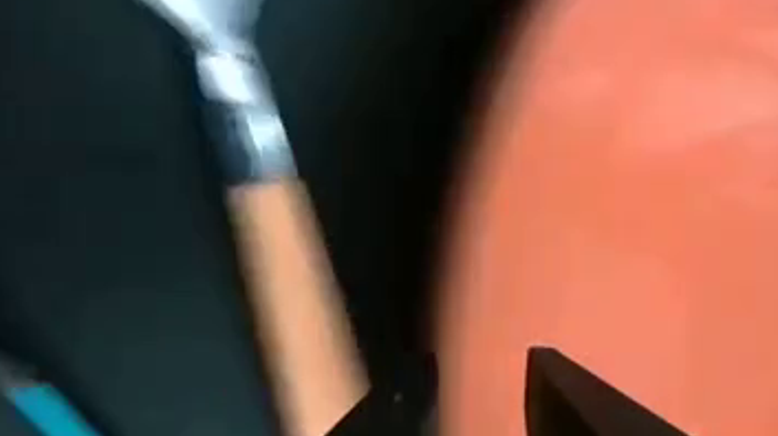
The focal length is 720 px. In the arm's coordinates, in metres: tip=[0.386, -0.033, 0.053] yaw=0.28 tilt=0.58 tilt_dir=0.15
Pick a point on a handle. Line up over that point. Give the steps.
Handle: at (298, 307)
Going straight down, the gripper lands at: (327, 272)
Gap right in the image ≈ -0.008 m
Gap up in the image ≈ -0.005 m
Image right, in the arm's axes = (cos(yaw), sin(yaw)) = (cos(0.28), sin(0.28)) = (0.961, 0.276)
Image up, in the arm's axes = (-sin(yaw), cos(yaw)) = (-0.276, 0.961)
Move = gap right × image right + gap up × image up = -0.008 × (0.961, 0.276) + (-0.005) × (-0.276, 0.961) = (-0.006, -0.007) m
Target = tip + move = (0.386, -0.033) + (-0.006, -0.007) = (0.380, -0.040) m
Distance to move = √((-0.006)² + (-0.007)²) = 0.009 m
Lined up before the move (within 0.02 m)? 0.009 < 0.02, so yes
